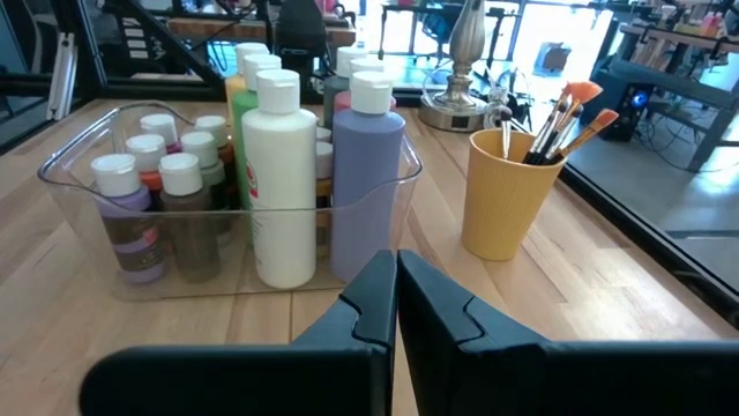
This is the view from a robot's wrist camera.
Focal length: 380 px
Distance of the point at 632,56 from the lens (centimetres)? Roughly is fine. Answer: 338 centimetres
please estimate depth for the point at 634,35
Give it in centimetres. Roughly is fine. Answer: 336 centimetres
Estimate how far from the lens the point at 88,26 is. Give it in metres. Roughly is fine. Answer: 0.60 metres
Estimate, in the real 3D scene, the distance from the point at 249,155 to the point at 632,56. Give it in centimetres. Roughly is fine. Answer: 422 centimetres
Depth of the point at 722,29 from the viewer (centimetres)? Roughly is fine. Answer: 259 centimetres
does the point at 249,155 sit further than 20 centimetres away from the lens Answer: yes
